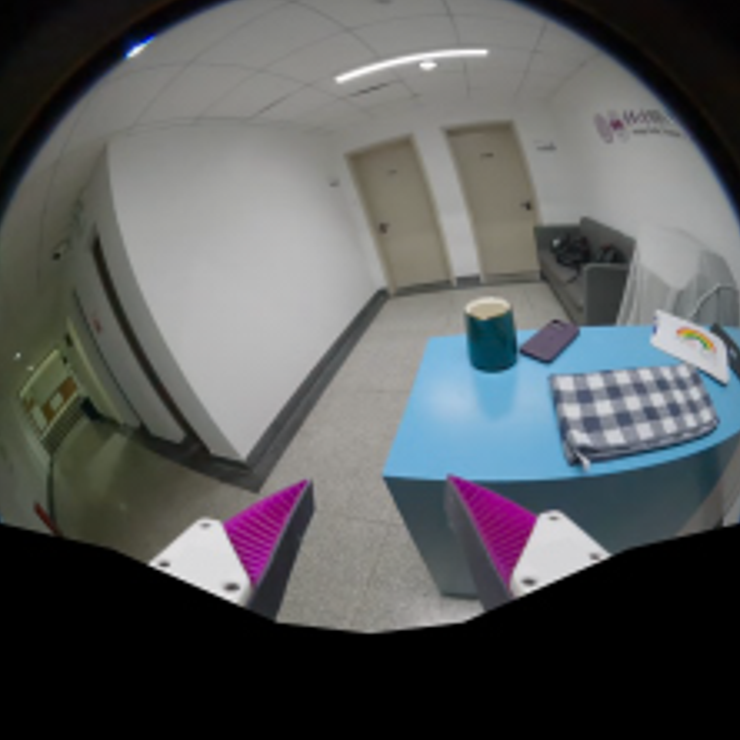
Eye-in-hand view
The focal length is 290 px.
Input: Distance from camera to the surface at (325,158) minus distance to the surface at (208,201): what is it? Roughly is fine. Don't use digits.
Output: Five feet.
Input: Where in the image can you see a smooth blue table? Not visible? Then just say "not visible".
Output: (465,418)
Input: What's the z-distance of the surface at (171,175) from the camera? Roughly is fine. Don't use digits.
Output: Four feet.
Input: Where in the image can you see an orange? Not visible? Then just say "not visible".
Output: not visible
